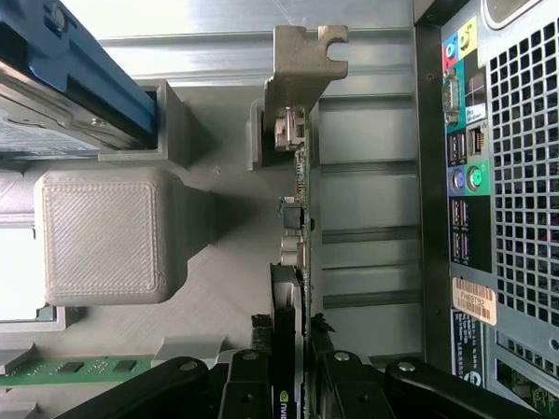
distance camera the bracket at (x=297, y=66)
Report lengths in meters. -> about 0.108 meters
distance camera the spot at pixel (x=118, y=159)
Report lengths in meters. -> about 0.174 meters
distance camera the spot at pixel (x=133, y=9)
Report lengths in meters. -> about 0.216 meters
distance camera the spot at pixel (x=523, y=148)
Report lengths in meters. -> about 0.149 meters
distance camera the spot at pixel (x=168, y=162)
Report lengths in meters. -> about 0.183 meters
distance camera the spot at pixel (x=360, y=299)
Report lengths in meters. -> about 0.223 meters
